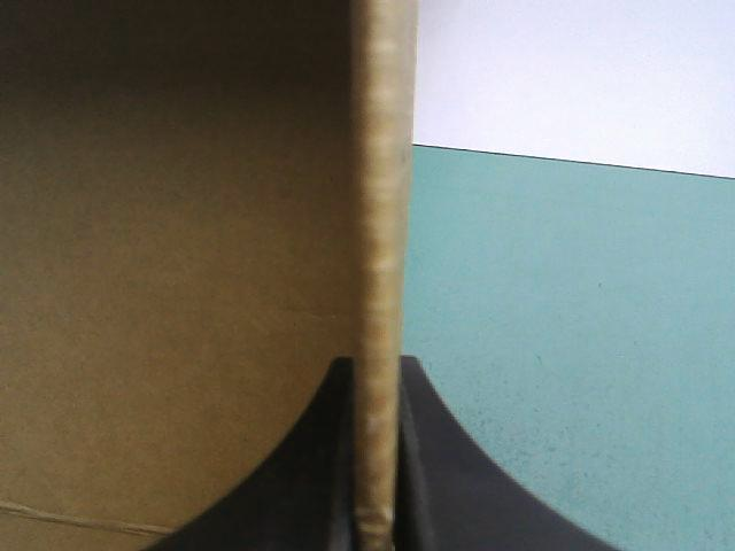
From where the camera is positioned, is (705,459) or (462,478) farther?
(705,459)

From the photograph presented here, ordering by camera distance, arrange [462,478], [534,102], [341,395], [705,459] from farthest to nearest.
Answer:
[534,102] → [705,459] → [341,395] → [462,478]

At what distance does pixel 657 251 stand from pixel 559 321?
117mm

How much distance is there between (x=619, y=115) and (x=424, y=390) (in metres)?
0.542

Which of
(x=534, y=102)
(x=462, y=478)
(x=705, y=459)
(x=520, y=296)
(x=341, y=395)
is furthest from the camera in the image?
(x=534, y=102)

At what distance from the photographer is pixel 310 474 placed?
7.6cm

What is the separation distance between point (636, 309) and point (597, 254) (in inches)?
2.31

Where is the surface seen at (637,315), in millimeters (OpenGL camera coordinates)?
(222, -54, -468)

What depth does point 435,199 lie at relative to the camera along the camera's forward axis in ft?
1.802

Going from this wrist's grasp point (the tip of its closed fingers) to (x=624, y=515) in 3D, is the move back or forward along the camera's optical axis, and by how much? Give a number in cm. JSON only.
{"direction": "forward", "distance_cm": 26.2}

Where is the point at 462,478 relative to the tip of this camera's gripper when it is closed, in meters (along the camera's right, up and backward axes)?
(0.011, 0.002, 0.047)

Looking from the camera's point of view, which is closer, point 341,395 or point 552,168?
point 341,395

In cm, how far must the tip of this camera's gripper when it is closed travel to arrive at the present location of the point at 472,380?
33.9

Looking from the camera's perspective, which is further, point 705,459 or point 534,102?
point 534,102

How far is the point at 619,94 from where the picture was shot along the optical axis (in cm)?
56.1

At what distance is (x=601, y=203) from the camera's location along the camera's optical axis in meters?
0.535

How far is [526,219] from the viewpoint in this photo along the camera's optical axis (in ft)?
1.737

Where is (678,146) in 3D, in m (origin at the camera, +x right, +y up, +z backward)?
(0.302, 0.100, -0.556)

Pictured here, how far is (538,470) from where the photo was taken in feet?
1.326

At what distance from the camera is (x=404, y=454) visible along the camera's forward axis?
83 millimetres

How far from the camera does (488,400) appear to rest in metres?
0.435

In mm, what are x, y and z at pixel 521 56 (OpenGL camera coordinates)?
(154, 191, -567)

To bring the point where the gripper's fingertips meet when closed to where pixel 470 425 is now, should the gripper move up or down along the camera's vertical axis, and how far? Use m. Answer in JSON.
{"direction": "down", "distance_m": 0.099}

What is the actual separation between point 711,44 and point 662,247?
0.691 ft

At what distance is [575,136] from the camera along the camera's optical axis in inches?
22.46

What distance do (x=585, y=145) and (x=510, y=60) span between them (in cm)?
11.3

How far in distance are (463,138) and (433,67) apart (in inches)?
3.07
